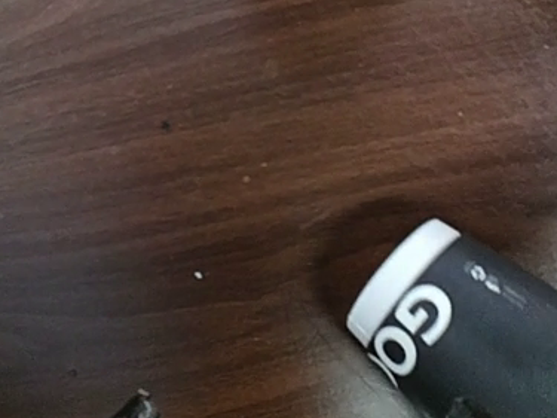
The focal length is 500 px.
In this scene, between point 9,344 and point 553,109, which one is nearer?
point 9,344

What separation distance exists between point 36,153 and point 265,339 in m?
0.154

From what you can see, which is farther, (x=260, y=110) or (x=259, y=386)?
(x=260, y=110)

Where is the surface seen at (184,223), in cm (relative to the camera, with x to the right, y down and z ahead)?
(-4.6, 0.8, 24.3)

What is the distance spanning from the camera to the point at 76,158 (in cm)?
24.8

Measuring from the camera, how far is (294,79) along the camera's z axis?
255 mm

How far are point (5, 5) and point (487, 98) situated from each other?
0.970 feet

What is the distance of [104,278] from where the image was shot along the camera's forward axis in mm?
238

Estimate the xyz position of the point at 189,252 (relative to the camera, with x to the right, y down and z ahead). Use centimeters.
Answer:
(-4.3, 2.1, 24.1)

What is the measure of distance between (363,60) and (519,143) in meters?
0.098

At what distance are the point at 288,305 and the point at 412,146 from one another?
102mm

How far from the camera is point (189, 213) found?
0.801 feet

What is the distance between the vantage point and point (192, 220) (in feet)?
0.799

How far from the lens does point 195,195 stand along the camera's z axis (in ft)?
0.806

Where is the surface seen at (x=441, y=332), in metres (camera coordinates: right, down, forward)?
(0.057, 0.044, 0.167)

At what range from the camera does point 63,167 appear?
247 mm

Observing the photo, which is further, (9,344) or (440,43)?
(440,43)

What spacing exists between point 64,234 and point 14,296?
0.045m

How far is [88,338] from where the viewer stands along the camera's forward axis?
0.767 ft

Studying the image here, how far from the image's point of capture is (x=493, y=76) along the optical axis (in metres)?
0.257

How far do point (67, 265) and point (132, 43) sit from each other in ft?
0.407
